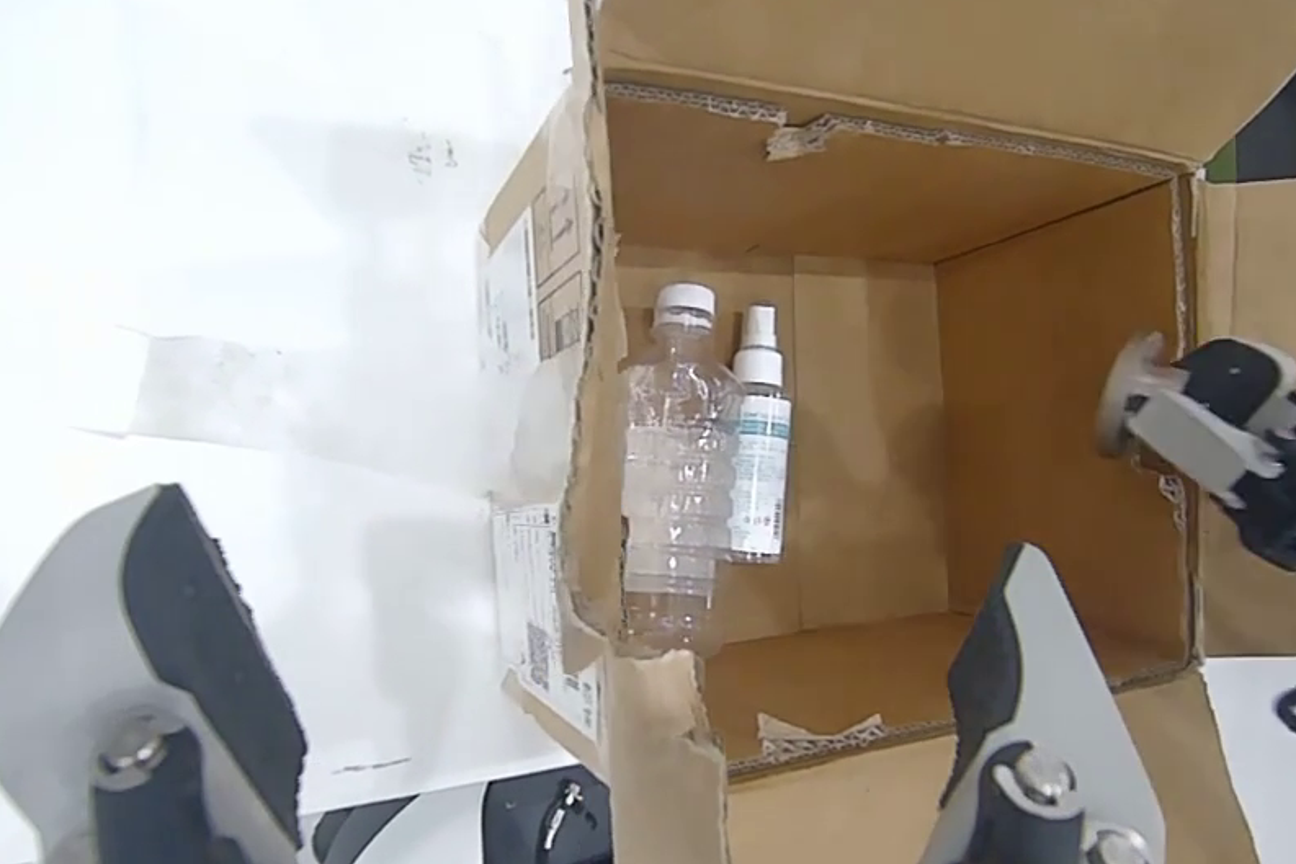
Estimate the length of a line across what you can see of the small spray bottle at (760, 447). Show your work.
Actual size: about 13.8 cm
Edge pixels: (758, 562), (763, 304)
Size in the image = sqrt((763 - 758)^2 + (562 - 304)^2) = 258 px
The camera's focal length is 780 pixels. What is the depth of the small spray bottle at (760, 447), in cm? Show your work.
Distance = focal length * actual size / size in the image = 780 * 13.8 / 258 = 41.7 cm
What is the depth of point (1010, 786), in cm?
8.3
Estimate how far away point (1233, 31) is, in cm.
28.0
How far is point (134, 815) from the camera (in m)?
0.073
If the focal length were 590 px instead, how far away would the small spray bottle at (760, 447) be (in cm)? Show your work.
Distance = focal length * actual size / size in the image = 590 * 13.8 / 258 = 31.6 cm
